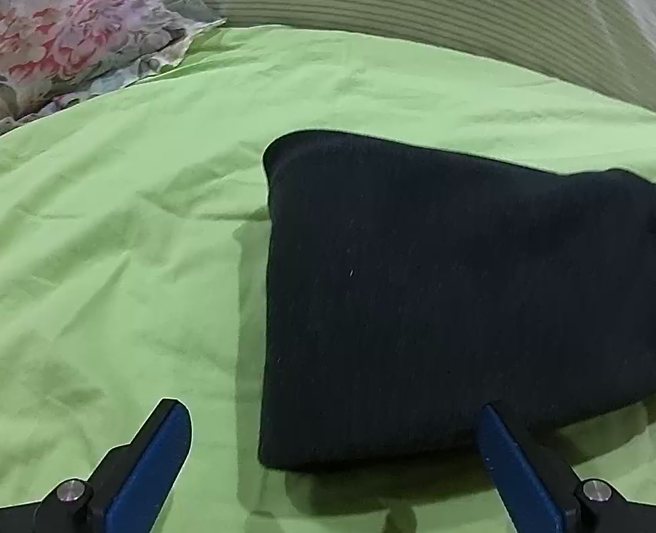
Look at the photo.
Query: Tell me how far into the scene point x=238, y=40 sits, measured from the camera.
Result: about 452 millimetres
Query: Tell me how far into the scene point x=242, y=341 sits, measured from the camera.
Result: about 190 millimetres
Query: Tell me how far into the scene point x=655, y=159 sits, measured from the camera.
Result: about 367 millimetres
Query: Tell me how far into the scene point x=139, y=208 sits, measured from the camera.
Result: about 239 millimetres
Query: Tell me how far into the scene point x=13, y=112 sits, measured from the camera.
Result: about 335 millimetres
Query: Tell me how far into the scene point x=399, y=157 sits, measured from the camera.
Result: about 195 millimetres
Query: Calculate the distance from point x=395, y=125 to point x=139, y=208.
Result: about 224 millimetres
